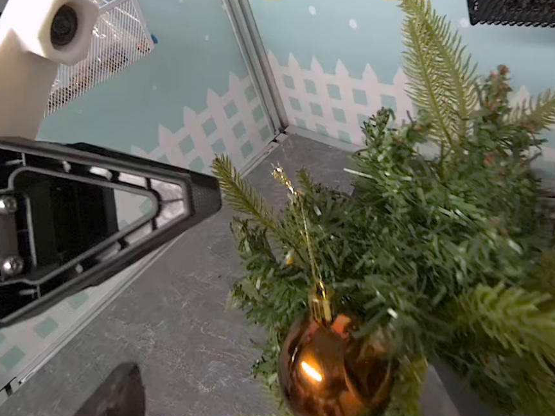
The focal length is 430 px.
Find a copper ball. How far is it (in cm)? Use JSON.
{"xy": [334, 369], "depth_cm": 16.3}
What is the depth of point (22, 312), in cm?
16.3
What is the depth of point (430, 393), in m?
0.089
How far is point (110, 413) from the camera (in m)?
0.075
